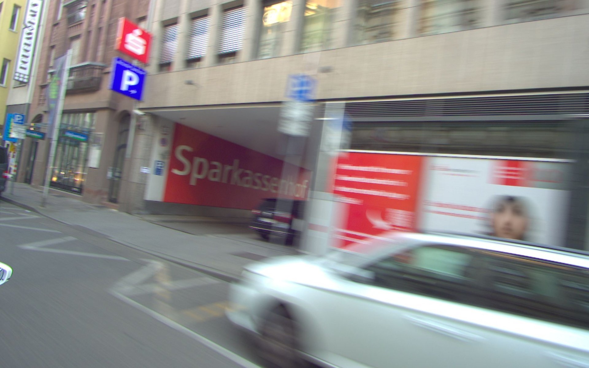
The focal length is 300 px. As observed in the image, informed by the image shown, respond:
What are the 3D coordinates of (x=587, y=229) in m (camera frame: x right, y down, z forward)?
(5.04, 0.62, 5.24)

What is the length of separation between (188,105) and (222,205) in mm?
6631

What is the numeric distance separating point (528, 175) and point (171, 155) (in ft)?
41.4

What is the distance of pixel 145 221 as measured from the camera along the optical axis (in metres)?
11.7

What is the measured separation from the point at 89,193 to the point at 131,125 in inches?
138

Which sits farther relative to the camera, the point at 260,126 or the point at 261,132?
the point at 261,132

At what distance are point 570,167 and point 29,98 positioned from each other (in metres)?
25.8

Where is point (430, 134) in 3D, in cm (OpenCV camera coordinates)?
(347, -144, 781)

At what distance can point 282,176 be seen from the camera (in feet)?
68.8

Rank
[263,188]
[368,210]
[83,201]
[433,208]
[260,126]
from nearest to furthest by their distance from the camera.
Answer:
[433,208], [368,210], [260,126], [83,201], [263,188]

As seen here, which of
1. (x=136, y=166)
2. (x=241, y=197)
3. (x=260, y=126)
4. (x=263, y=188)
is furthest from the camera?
(x=263, y=188)

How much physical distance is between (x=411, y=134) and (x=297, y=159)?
4024 mm

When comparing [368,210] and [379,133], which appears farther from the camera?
[379,133]

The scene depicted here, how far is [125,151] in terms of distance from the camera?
13.4 m

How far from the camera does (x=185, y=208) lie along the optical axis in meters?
14.3

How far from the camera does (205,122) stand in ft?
40.6

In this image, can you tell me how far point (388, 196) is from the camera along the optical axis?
23.2 ft

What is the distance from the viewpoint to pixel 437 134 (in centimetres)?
771

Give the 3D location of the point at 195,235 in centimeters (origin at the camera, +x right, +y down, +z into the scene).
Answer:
(-330, 138, 996)

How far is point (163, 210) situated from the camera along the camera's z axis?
13358mm

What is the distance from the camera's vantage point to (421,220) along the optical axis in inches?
257

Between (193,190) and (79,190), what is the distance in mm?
5262

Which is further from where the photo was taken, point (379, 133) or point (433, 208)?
point (379, 133)
